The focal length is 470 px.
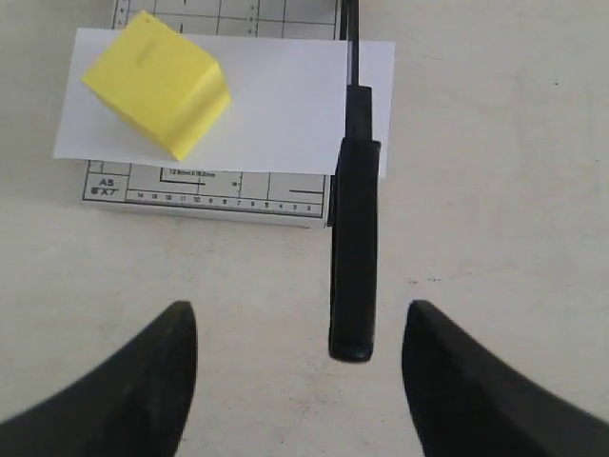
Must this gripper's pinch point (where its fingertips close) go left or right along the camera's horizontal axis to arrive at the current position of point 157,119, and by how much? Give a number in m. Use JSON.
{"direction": "left", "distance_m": 0.088}

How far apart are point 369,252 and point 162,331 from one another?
12.2 centimetres

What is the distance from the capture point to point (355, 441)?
13.45 inches

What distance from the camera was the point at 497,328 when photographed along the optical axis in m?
0.36

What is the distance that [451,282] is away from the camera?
362mm

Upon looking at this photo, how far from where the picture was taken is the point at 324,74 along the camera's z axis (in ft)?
1.17

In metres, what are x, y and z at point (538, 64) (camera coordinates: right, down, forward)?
(0.198, -0.122, 0.399)

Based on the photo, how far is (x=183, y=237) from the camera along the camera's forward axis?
0.37 m

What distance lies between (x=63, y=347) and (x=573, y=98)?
0.45 metres

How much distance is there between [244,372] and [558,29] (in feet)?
1.26

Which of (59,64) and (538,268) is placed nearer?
(538,268)

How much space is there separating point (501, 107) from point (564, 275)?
0.14 m

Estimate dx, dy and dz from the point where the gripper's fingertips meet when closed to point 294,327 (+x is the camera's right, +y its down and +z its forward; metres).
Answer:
(-0.006, 0.059, 0.236)

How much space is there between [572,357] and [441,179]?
16.3 cm

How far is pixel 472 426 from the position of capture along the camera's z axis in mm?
79

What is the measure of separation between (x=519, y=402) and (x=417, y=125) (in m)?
0.34

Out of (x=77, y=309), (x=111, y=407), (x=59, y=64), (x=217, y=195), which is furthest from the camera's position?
(x=59, y=64)

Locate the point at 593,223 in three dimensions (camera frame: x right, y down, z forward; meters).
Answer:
(0.227, 0.012, 0.371)

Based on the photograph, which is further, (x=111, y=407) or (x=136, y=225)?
(x=136, y=225)

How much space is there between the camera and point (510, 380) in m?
0.08

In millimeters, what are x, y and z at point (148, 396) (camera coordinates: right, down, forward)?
(-28, 34, 85)

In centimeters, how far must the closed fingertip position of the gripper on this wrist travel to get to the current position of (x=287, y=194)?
22.1

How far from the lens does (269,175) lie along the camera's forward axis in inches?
13.40

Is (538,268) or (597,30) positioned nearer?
(538,268)

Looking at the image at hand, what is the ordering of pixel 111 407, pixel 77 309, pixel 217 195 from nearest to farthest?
pixel 111 407
pixel 217 195
pixel 77 309

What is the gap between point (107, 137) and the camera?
34.5 centimetres

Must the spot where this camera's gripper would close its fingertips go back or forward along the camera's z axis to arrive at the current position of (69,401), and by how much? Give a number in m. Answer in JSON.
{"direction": "back", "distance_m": 0.047}
